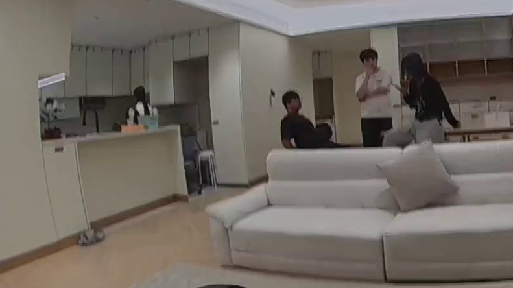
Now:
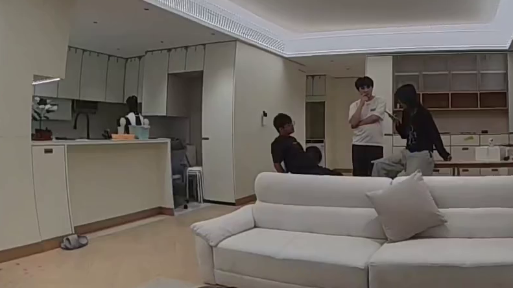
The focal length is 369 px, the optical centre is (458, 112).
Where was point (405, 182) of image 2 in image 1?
[415, 151]
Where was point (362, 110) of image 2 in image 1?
[369, 82]
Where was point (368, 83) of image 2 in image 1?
[373, 55]
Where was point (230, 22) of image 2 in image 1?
[232, 4]
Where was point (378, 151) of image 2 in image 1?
[387, 123]
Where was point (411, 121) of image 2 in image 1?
[419, 91]
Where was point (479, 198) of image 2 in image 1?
[490, 164]
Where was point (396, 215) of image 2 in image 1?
[408, 184]
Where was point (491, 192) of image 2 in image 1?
[502, 157]
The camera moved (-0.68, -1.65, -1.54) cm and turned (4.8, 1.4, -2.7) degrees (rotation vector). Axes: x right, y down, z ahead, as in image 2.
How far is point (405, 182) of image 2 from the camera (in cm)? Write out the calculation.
In image 1: (415, 151)
Lens distortion: small
With the camera's turn undone = (415, 151) rotated by (-4.8, -1.4, 2.7) degrees = (403, 180)
Shift in x = 403 - 405 = -2 px, too small to triangulate
Depth by eye ≈ 253.2 cm
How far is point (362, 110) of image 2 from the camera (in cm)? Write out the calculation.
In image 1: (369, 82)
Lens distortion: small
With the camera's turn undone = (369, 82) rotated by (-4.8, -1.4, 2.7) degrees = (361, 109)
Shift in x = 361 - 362 = -1 px, too small to triangulate
Depth by eye ≈ 445.2 cm
